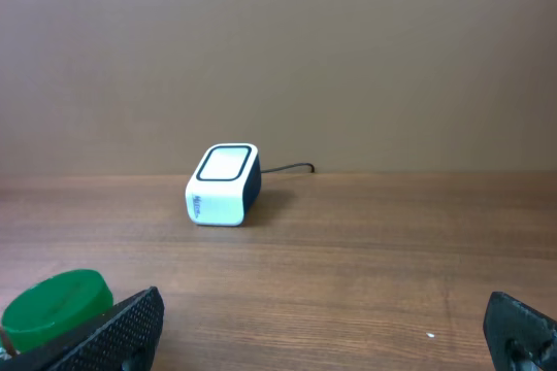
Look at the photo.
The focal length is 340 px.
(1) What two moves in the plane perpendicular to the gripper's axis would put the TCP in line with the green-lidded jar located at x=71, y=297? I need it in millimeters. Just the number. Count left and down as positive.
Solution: 193, 113
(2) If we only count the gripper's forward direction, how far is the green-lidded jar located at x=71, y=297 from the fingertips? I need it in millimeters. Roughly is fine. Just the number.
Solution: 121
